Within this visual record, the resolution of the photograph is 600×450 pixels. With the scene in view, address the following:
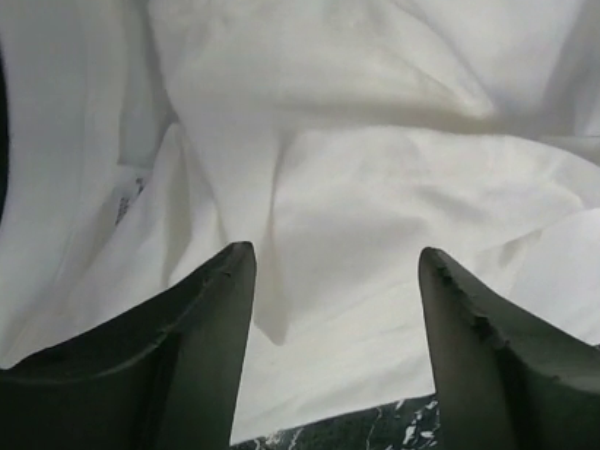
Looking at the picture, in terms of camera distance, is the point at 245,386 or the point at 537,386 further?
the point at 245,386

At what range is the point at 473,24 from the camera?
7.98 inches

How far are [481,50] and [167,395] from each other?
0.597ft

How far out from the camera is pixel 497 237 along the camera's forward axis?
0.246m

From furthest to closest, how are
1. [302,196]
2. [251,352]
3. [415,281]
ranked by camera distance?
[415,281]
[251,352]
[302,196]

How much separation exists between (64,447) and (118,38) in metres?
0.122

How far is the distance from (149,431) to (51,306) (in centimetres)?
11.7

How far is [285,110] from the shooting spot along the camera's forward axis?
0.183 m

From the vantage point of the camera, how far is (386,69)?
0.188 metres

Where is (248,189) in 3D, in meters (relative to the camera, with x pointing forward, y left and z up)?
(0.181, 0.016, 0.011)

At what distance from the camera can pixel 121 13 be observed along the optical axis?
14.9cm

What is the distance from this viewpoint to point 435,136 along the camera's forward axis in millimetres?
205

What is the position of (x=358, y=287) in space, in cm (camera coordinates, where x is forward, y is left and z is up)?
(21.8, -2.3, -2.3)

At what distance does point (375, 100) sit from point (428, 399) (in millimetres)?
213

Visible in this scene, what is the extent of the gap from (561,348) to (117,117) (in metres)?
0.129

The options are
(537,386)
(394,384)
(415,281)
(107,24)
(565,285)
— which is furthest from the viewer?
(565,285)

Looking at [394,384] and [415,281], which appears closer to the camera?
[415,281]

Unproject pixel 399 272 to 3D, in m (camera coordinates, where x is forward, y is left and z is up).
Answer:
(0.226, -0.040, -0.019)

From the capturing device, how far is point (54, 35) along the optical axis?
0.465ft

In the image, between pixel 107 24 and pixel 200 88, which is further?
pixel 200 88

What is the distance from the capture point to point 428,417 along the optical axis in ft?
1.153

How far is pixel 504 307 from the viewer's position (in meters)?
0.100
